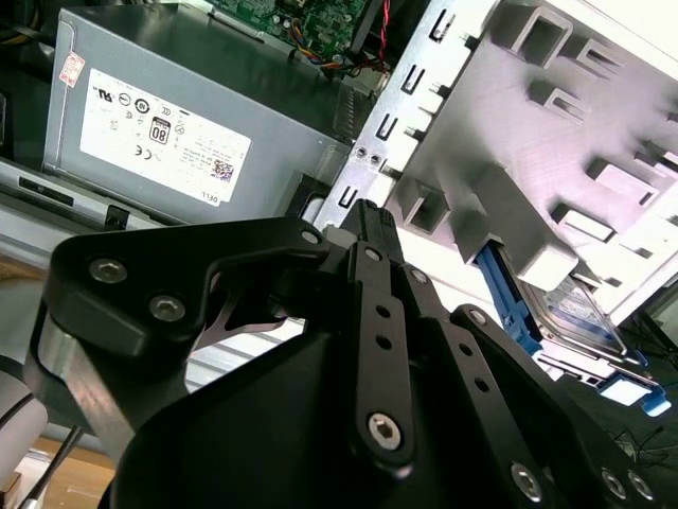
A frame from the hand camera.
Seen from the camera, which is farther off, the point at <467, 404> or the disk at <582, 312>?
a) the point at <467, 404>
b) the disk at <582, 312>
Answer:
b
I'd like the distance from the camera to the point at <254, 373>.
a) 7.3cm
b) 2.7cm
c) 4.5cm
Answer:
a
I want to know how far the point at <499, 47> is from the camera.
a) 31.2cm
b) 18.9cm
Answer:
a
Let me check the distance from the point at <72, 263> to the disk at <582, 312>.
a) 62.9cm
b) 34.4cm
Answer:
b
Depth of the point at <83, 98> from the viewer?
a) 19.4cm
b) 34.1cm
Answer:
a
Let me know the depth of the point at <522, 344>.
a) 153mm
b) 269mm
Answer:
b
